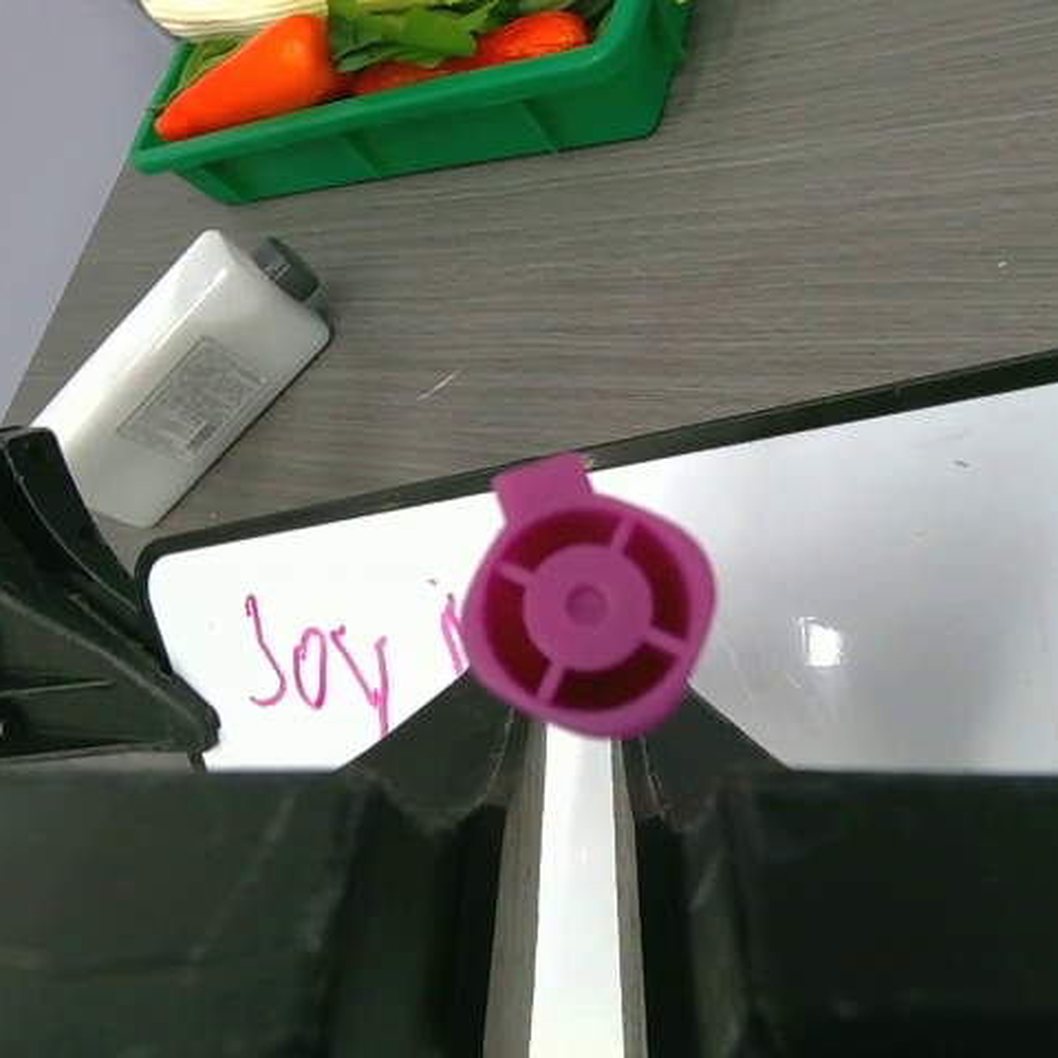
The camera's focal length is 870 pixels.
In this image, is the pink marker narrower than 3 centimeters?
yes
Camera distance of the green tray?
38.6 centimeters
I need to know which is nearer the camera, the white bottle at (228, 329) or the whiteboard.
the whiteboard
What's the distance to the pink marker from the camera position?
6.5 centimeters
